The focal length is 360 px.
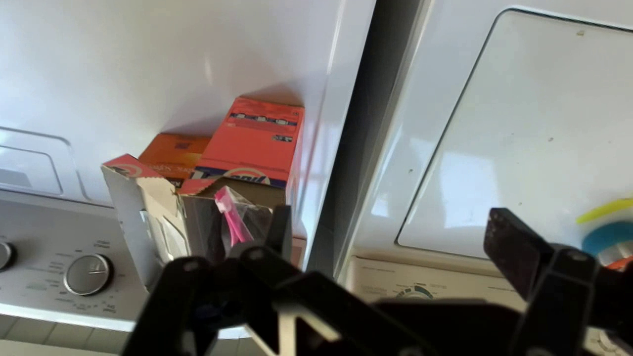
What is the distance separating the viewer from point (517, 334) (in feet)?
0.244

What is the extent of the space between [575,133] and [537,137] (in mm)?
50

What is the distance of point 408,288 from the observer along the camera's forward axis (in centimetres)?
65.8

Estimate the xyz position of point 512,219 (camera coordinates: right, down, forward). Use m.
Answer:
(0.075, 0.015, 0.141)

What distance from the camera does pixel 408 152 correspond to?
22.04 inches

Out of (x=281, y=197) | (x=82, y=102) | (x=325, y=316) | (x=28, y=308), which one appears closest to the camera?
(x=325, y=316)

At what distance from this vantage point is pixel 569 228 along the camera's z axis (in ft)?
2.102

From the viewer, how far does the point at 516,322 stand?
3.43 inches

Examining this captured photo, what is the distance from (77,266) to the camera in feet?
1.959

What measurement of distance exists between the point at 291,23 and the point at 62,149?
432 millimetres

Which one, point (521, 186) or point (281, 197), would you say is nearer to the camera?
point (281, 197)

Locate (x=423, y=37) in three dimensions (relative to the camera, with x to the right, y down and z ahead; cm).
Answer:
(13.0, -17.7, 45.1)

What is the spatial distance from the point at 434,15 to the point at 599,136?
1.017 feet

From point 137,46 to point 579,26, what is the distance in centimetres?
55.4

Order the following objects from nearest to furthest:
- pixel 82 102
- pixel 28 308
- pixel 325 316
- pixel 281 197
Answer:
pixel 325 316 < pixel 281 197 < pixel 82 102 < pixel 28 308

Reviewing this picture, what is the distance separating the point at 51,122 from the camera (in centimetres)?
56.2

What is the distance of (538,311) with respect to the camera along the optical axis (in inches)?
3.26

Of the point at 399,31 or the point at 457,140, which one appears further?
the point at 457,140

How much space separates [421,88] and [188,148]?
1.134 feet

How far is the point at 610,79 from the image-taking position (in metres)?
0.470

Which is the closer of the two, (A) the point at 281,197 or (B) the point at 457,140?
(A) the point at 281,197

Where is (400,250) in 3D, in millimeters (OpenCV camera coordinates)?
(157, 135, 699)

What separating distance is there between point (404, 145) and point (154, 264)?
1.321ft
